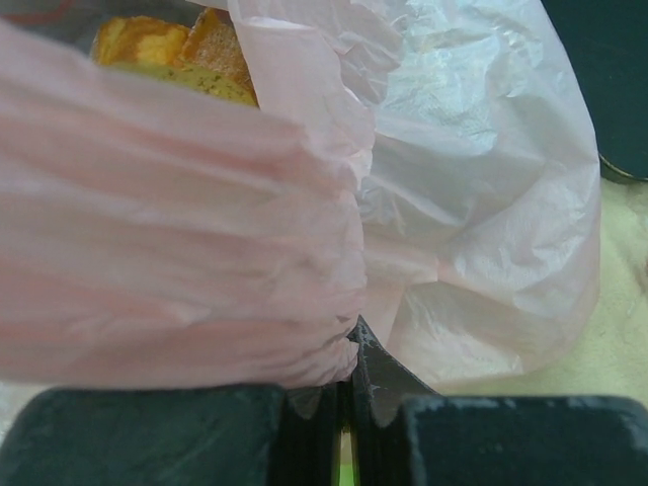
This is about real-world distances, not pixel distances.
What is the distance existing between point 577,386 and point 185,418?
25.8 centimetres

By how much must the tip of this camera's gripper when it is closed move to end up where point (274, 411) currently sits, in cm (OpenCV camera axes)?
(-1.1, -1.5, -11.3)

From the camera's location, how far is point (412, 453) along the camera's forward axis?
31 mm

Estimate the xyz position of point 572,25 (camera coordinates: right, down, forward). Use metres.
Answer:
(0.181, -0.158, 0.308)

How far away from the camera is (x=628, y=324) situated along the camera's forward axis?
0.239 meters

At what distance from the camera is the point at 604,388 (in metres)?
0.230

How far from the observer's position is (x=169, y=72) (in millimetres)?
239

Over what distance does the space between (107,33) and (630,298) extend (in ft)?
1.092

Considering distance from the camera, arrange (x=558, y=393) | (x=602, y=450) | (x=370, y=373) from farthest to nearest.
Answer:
1. (x=558, y=393)
2. (x=370, y=373)
3. (x=602, y=450)

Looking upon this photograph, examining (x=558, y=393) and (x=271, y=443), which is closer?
(x=271, y=443)

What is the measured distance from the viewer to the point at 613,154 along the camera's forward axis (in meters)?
0.270

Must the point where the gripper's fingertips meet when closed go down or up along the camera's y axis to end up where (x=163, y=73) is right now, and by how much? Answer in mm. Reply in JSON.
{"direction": "up", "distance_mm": 118}

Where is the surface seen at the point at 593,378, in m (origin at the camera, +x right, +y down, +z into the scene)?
(0.150, 0.075, 0.232)

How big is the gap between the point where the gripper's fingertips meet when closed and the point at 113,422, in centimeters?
11.8

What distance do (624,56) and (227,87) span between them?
0.893ft

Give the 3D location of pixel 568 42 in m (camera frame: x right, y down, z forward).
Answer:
(0.175, -0.144, 0.304)

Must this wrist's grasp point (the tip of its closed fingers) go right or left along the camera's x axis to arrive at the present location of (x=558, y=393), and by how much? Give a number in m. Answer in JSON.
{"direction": "right", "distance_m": 0.122}

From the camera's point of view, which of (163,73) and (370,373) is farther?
(163,73)

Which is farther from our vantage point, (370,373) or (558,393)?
(558,393)

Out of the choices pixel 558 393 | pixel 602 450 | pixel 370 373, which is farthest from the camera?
pixel 558 393

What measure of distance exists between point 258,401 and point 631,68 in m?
0.362

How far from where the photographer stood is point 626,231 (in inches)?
10.09

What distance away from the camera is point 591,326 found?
9.44 inches

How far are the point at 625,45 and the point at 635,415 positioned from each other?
0.361m

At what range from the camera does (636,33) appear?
30.0cm

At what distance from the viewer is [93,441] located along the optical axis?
0.105 feet
